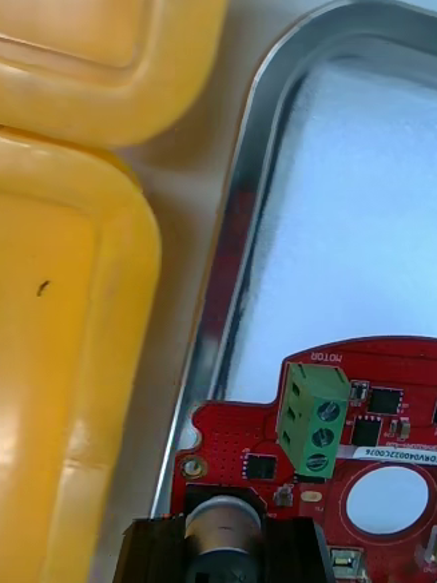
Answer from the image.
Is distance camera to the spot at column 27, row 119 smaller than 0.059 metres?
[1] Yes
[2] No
2
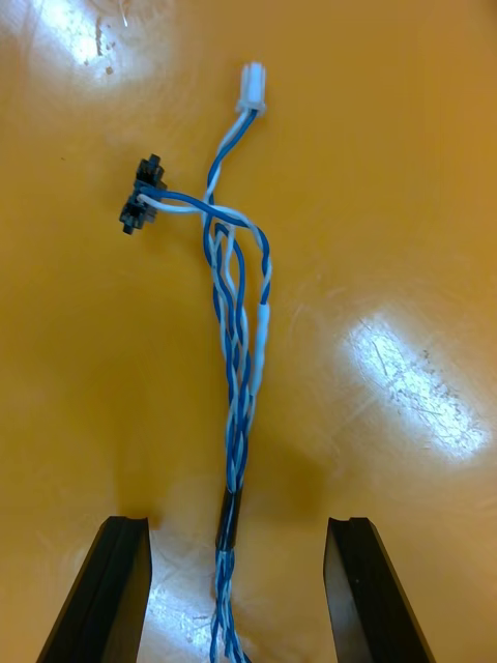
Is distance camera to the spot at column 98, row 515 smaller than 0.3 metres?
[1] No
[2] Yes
2
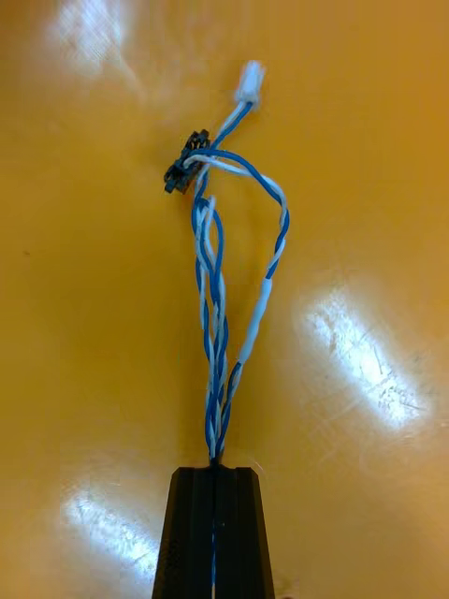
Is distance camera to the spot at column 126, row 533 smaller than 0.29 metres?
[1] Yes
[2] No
1
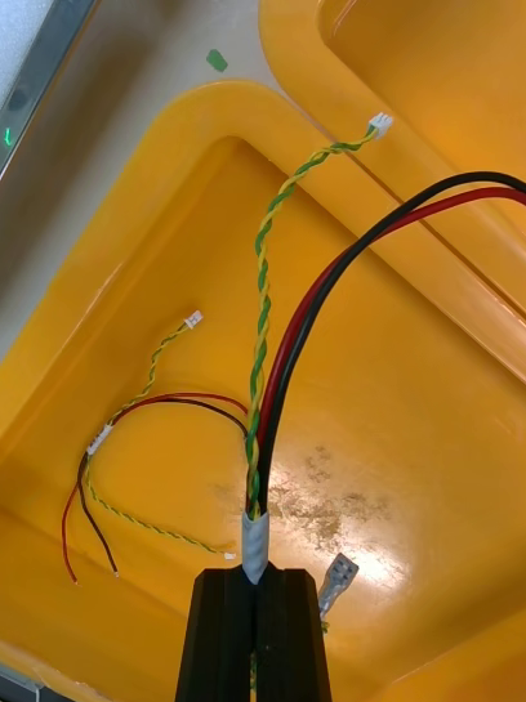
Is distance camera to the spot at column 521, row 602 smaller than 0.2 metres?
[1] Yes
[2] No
2
